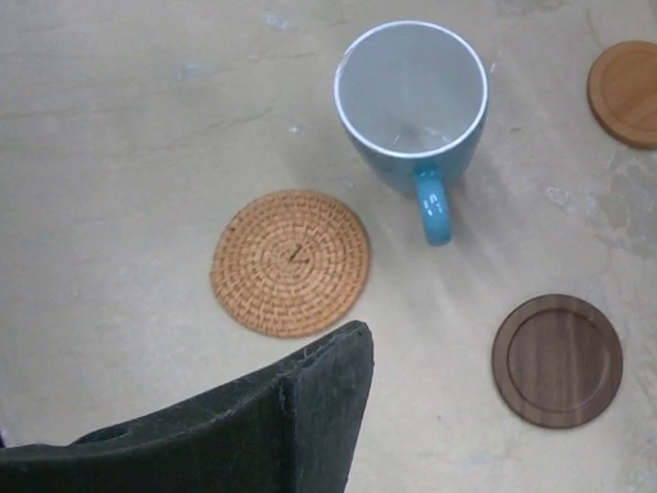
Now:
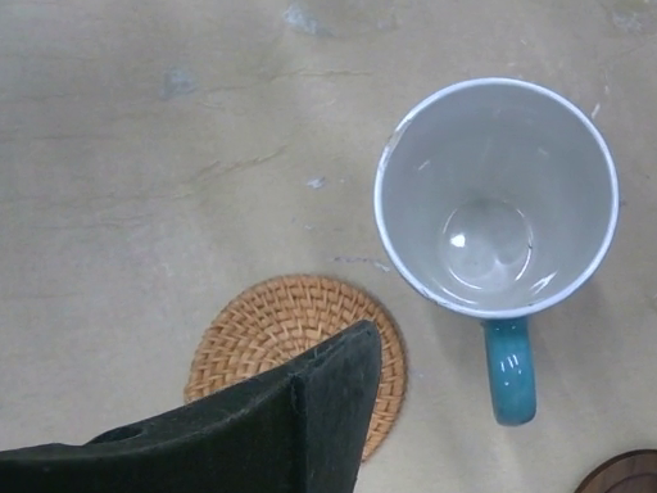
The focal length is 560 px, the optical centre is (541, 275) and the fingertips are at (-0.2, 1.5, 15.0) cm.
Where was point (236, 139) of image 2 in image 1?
[235, 103]
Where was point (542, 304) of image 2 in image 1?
[446, 151]
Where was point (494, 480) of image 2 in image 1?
[440, 324]
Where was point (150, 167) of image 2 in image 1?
[174, 126]
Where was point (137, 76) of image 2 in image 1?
[161, 66]
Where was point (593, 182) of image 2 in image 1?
[472, 88]
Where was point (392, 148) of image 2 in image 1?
[340, 73]
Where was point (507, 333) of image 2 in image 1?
[428, 178]
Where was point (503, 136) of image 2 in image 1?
[416, 71]
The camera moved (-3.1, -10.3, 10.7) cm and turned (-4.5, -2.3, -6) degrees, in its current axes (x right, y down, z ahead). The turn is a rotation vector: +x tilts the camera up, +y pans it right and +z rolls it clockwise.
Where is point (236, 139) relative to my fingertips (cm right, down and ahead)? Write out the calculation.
Same point in image 1: (235, 103)
Lens distortion: small
Without the rotation = (235, 103) rotated by (4.5, 2.3, 6) degrees = (277, 27)
Shift in y = 27 − 139 = -112 px
Pixels from centre = 27 − 275 = -248 px
Depth = (focal length × move down − pixels from centre × move ahead) / shift = (560 × (-10.3) − (-248) × 10.7) / (-112) = (-5768 − (-2653.6)) / (-112) = -3114.4 / (-112) = 27.8 cm
Right of the camera ≈ -15.3 cm
Down from the camera ≈ -6.8 cm
Offset = (right, down, depth) − fingertips = (-15.3, -6.8, 27.8) − (-0.2, 1.5, 15.0) = (-15.1, -8.3, 12.8) cm
Between the fingers? no
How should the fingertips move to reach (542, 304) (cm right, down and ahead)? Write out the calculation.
Same point in image 1: (446, 151)
Lens distortion: small
Without the rotation = (446, 151) rotated by (4.5, 2.3, 6) degrees = (483, 97)
Shift in y = 97 − 304 = -207 px
Pixels from centre = 97 − 275 = -178 px
Depth = (focal length × move down − pixels from centre × move ahead) / shift = (560 × (-10.3) − (-178) × 10.7) / (-207) = (-5768 − (-1904.6)) / (-207) = -3863.4 / (-207) = 18.7 cm
Right of the camera = (x − centre x) × depth / focal length = (542 − 541) × 18.7 / 560 = 0.0 cm
Down from the camera = (y − centre y) × depth / focal length = (304 − 275) × 18.7 / 560 = 1.0 cm
Offset = (right, down, depth) − fingertips = (0.0, 1.0, 18.7) − (-0.2, 1.5, 15.0) = (0.2, -0.5, 3.7) cm
Between the fingers? no
